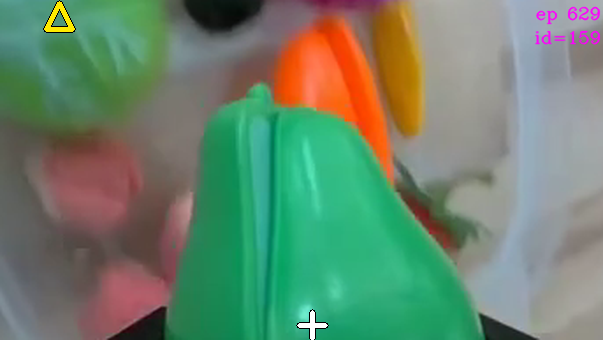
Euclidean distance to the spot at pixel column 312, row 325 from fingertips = 4 cm
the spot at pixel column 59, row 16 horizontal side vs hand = Left
